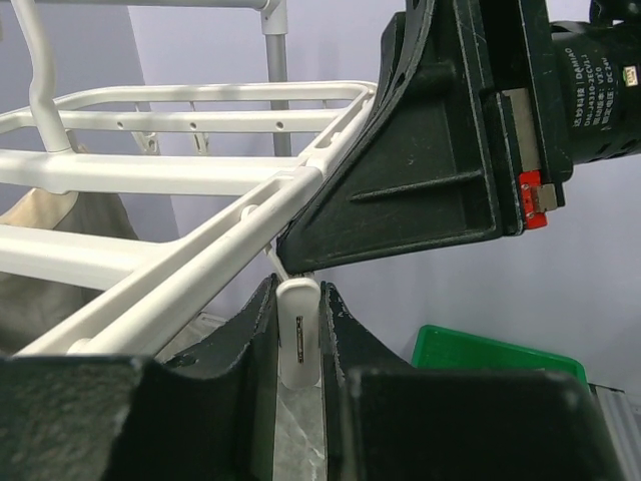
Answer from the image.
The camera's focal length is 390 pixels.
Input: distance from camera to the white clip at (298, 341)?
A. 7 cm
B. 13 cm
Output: B
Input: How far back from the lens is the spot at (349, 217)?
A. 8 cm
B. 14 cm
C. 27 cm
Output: B
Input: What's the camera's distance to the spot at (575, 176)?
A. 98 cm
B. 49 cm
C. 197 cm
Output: B
